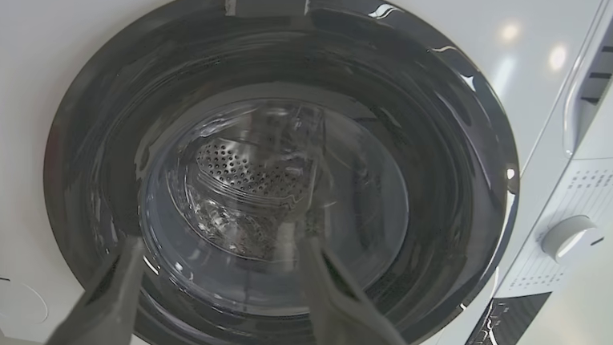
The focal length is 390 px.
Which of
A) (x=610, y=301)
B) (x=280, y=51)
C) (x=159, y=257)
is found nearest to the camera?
(x=280, y=51)

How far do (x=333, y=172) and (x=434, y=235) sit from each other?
12.0 cm

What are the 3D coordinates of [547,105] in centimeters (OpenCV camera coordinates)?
(20.6, -5.7, 38.7)

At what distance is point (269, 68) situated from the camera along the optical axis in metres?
0.34

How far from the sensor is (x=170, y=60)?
320 millimetres

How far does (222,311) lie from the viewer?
497mm

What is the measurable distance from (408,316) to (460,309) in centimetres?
5.5

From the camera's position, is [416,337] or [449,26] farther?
[416,337]

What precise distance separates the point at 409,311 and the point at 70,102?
425mm

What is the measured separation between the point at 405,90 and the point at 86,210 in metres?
0.34

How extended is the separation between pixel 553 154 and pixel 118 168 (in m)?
0.42

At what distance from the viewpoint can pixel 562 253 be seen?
1.542 feet

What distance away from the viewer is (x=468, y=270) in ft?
1.43

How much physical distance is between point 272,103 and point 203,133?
0.258 ft

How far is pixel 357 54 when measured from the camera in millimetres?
328

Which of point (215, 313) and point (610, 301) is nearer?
point (215, 313)

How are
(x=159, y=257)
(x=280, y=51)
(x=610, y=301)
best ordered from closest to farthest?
(x=280, y=51), (x=159, y=257), (x=610, y=301)

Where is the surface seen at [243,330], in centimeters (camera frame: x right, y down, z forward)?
(-8.3, 21.0, 50.3)

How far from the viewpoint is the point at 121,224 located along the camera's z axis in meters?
0.41

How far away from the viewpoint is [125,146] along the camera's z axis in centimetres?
36.6

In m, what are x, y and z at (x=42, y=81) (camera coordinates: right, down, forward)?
(-0.256, -0.091, 0.343)

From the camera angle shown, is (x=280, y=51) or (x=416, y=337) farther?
(x=416, y=337)

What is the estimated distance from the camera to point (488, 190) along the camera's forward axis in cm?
39.2
